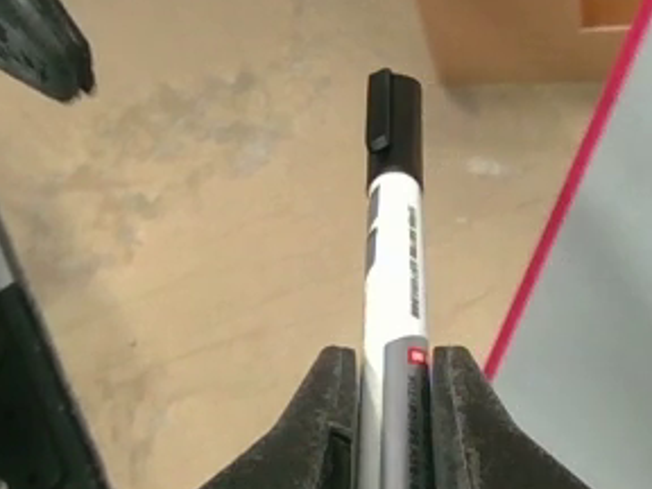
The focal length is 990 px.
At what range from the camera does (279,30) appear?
0.61 m

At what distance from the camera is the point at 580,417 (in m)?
0.36

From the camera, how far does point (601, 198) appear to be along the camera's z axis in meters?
0.33

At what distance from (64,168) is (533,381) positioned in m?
0.35

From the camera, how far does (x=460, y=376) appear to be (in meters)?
0.12

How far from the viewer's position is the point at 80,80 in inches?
7.12

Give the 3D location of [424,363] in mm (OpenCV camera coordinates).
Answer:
(15, 18, 146)

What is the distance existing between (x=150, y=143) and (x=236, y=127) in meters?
0.05

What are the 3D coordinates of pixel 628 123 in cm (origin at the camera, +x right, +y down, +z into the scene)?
(9.9, -3.9, 31.5)

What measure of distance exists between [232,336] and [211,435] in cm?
5.4

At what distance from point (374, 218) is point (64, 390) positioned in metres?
0.39

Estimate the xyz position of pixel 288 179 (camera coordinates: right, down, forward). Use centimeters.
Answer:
(-2.0, -3.6, 55.6)

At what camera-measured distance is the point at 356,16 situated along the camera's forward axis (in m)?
0.60

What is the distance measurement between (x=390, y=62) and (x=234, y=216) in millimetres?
128

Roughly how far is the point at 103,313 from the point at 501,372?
25.1 centimetres

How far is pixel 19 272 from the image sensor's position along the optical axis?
57.9 cm

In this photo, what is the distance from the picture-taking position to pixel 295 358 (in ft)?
1.65

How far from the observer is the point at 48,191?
60.3 centimetres
